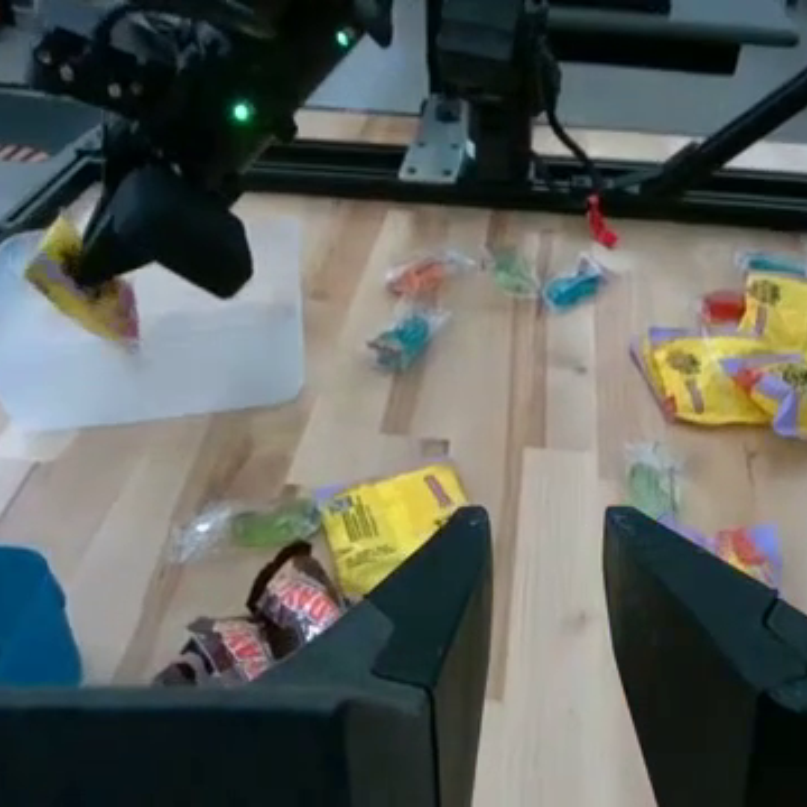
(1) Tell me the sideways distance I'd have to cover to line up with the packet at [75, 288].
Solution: Left by 9.2 inches.
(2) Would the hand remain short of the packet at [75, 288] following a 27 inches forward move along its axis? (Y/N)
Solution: N.
